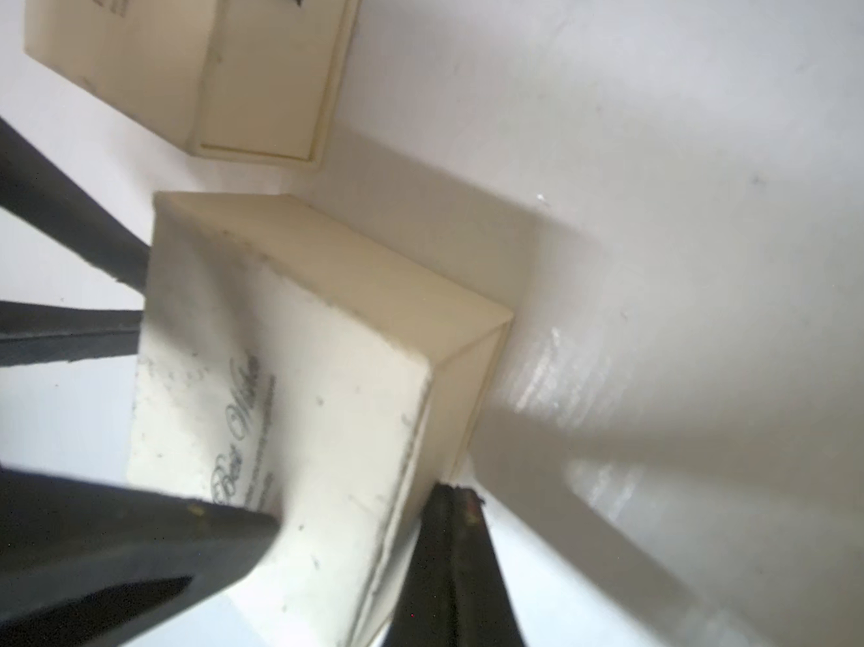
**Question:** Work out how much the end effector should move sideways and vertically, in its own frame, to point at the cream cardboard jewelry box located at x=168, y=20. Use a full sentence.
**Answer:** It's 5.8 centimeters left and 9.1 centimeters up in the gripper's frame.

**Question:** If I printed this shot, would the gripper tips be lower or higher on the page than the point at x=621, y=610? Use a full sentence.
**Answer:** In the shot, the gripper tips appear higher than the point at x=621, y=610.

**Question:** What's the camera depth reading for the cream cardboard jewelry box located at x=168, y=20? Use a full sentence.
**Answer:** As far as I can tell, the cream cardboard jewelry box located at x=168, y=20 is 9.3 centimeters from the camera.

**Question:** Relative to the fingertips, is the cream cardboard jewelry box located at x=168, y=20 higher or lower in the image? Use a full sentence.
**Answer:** The cream cardboard jewelry box located at x=168, y=20 is higher in the image.

